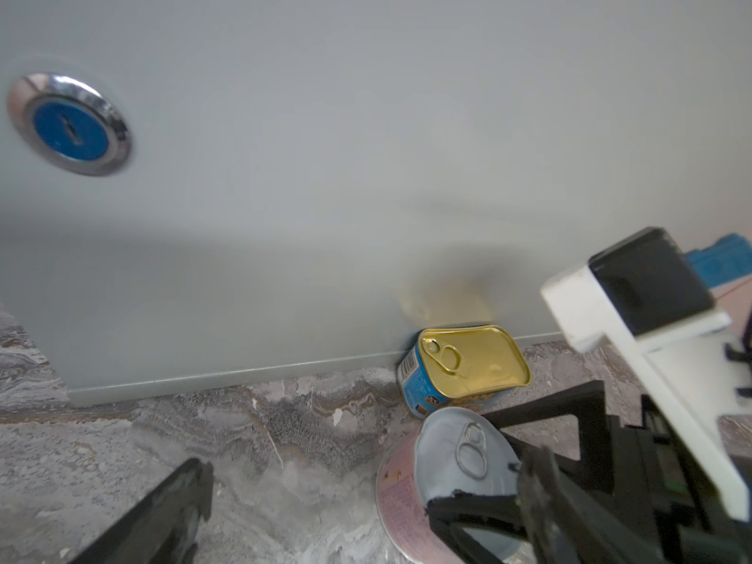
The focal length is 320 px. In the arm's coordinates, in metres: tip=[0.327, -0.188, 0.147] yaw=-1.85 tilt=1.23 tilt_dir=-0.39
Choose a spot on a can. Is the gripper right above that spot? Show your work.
Can: pixel (459, 365)
Where the gripper would land: (288, 542)
Error right in the picture ≈ 0.110 m
Error up in the picture ≈ 0.100 m
Picture right, in the arm's axes = (cos(yaw), sin(yaw)) = (cos(-1.85), sin(-1.85)) = (-0.276, -0.961)
Picture up, in the arm's axes = (-sin(yaw), cos(yaw)) = (0.961, -0.276)
Move = error right * picture right + error up * picture up = 0.110 * (-0.276, -0.961) + 0.100 * (0.961, -0.276) = (0.066, -0.133) m
New position = tip + move = (0.327, -0.188) + (0.066, -0.133) = (0.393, -0.321) m
Length of the move = sqrt(0.066^2 + (-0.133)^2) = 0.148 m
Lined up (within 0.02 m)? 0.148 >= 0.02, so no
